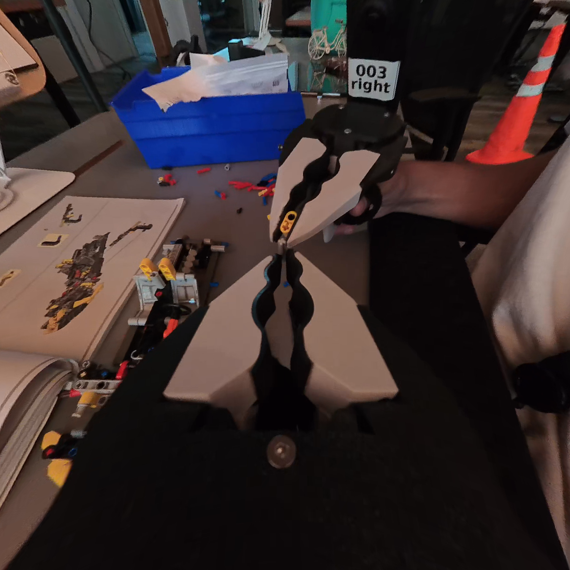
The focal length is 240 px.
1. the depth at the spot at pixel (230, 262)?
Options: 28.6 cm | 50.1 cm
28.6 cm
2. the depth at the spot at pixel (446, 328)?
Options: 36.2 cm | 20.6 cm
20.6 cm
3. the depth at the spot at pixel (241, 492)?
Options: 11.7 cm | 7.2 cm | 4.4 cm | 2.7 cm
4.4 cm
